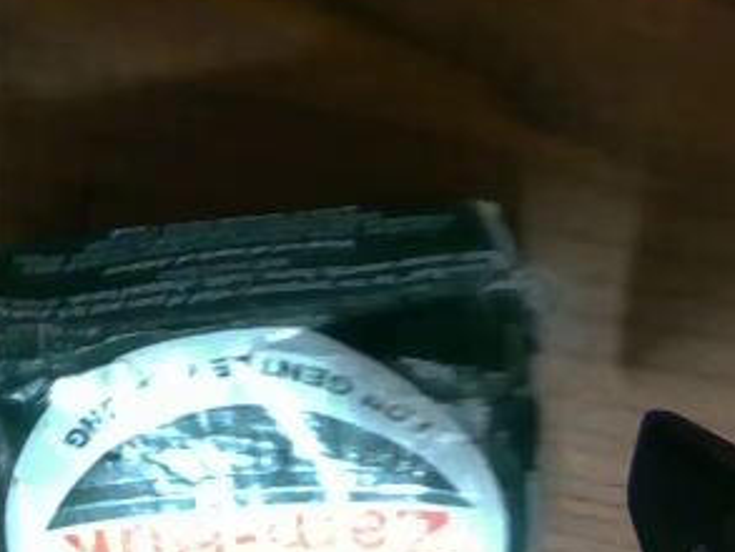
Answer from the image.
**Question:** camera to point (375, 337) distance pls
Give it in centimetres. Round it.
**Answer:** 8 cm.

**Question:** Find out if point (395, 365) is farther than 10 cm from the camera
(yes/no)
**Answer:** No.

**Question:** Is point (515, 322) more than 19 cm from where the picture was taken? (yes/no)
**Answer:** No.

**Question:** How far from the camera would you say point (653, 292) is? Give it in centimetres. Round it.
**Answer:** 11 cm.

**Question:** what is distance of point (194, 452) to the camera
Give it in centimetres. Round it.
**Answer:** 9 cm.

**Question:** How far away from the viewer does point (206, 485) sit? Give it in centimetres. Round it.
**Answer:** 9 cm.

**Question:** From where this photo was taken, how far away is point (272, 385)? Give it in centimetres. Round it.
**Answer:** 8 cm.

